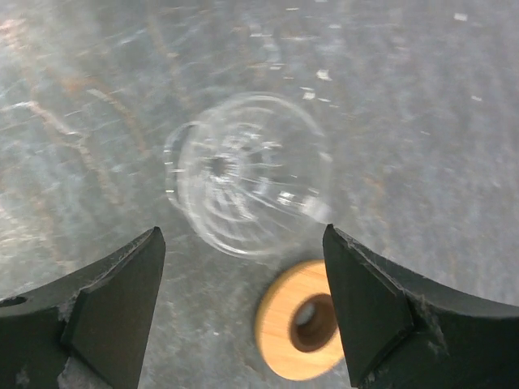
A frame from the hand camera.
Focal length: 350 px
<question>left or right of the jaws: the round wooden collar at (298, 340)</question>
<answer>right</answer>
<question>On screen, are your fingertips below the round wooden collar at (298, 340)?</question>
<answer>no</answer>
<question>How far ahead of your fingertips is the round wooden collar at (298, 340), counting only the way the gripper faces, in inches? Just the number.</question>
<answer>0.9</answer>
